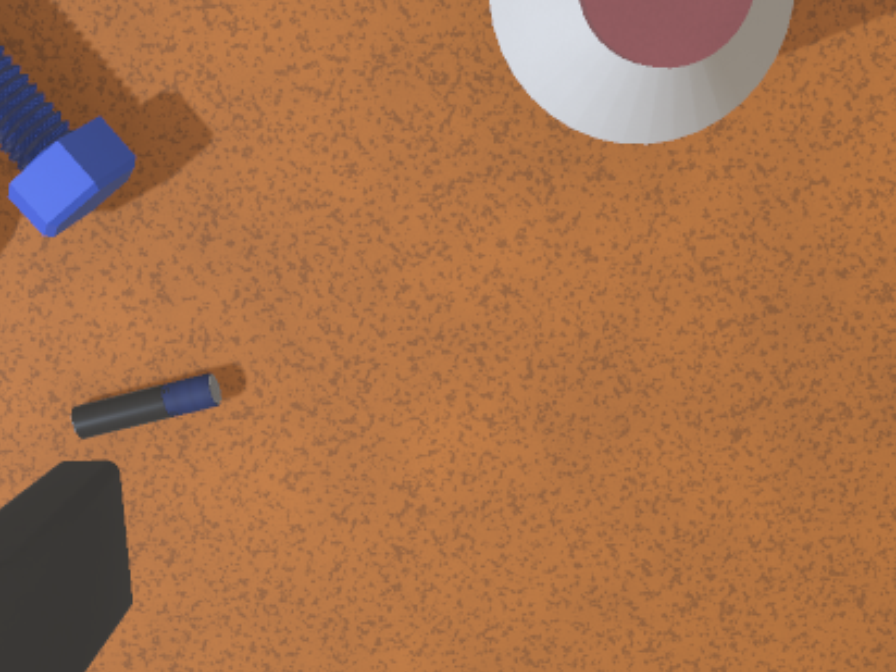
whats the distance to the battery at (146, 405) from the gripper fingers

10.7 inches away.

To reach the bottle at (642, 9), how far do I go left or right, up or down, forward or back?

The bottle at (642, 9) is 0.5 inches right, 2.3 inches up and 3.8 inches forward.

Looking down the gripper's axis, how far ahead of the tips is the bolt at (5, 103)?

The bolt at (5, 103) is 8.8 inches ahead.

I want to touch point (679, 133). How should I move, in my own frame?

1.0 inches right, 1.4 inches up and 5.5 inches forward from the fingertips.

